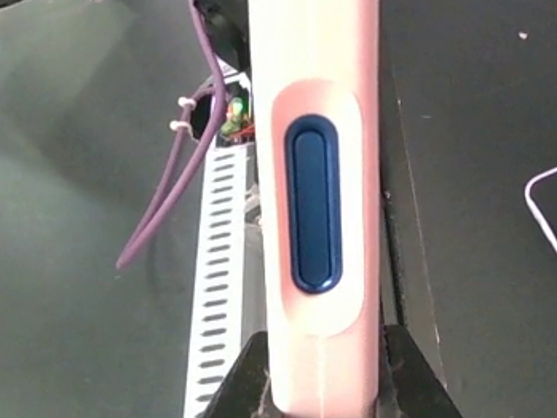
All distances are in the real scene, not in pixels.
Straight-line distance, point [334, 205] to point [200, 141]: 49.3 cm.
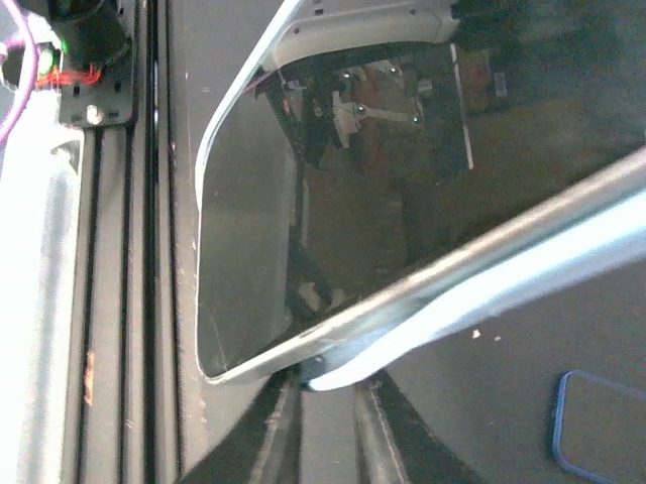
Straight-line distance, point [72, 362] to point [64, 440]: 5.5 cm.
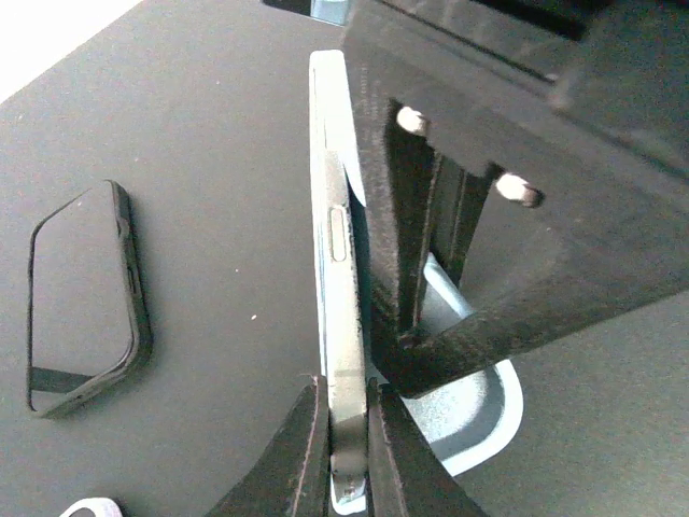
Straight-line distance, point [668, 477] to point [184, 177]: 28.9 cm.
